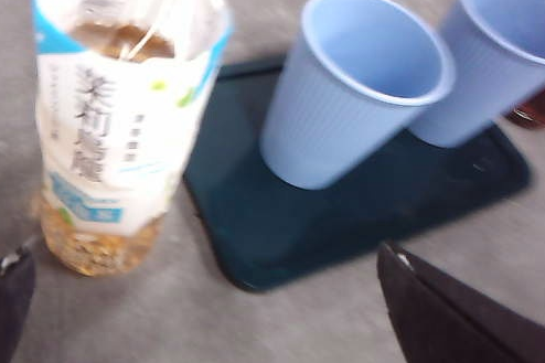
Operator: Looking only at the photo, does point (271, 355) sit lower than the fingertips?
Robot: Yes.
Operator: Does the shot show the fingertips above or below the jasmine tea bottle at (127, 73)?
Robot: In the shot, the fingertips are below the jasmine tea bottle at (127, 73).
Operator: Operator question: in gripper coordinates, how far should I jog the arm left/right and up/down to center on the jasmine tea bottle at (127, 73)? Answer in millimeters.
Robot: Go 24 millimeters to the left and 39 millimeters up.
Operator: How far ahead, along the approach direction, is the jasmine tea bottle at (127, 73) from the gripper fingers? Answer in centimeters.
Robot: Looks like 3.3 centimeters.
